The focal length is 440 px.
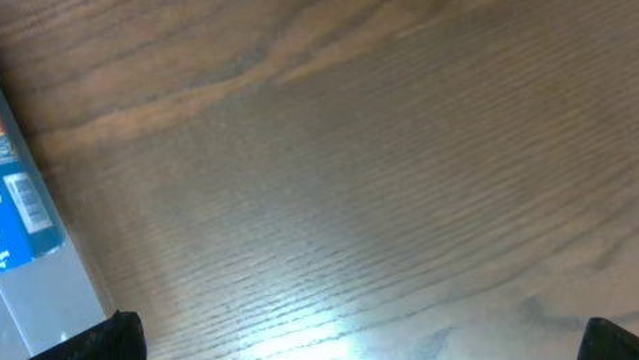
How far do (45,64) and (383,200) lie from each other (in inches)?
8.57

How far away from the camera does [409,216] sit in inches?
10.65

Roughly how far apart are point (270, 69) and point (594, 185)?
21.2 centimetres

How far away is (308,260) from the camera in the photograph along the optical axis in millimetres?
279

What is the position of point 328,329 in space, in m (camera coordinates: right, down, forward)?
(0.007, 0.097, 0.283)

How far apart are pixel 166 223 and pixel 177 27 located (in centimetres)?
11.8

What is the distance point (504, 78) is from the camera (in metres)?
0.256

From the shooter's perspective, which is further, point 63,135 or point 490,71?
point 63,135

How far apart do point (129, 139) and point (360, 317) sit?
181mm

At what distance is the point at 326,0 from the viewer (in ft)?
0.851

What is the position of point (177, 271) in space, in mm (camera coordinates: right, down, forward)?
(-89, 58, 287)

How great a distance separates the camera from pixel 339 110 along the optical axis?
0.266 metres

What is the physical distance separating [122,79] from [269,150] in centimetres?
9.6

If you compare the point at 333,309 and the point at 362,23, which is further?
the point at 333,309

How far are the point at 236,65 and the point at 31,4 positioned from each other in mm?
124

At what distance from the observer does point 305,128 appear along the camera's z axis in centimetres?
26.9

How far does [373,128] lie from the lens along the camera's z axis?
26.6 centimetres

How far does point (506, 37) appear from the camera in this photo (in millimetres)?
253

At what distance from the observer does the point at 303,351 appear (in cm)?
28.6

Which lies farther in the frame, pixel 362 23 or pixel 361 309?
pixel 361 309

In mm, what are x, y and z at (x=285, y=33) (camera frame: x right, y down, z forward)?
(-19, -86, 264)
